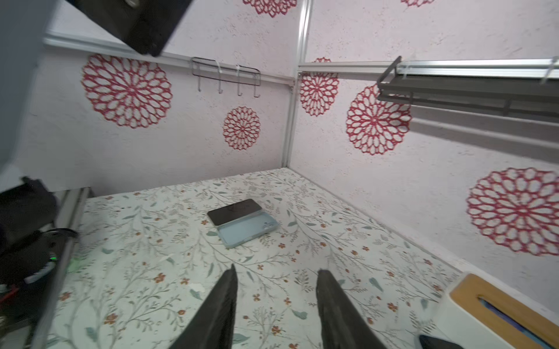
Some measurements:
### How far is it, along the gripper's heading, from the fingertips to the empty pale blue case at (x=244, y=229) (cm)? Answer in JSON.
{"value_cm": 32.0}

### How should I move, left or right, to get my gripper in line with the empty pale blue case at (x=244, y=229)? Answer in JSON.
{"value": "left"}

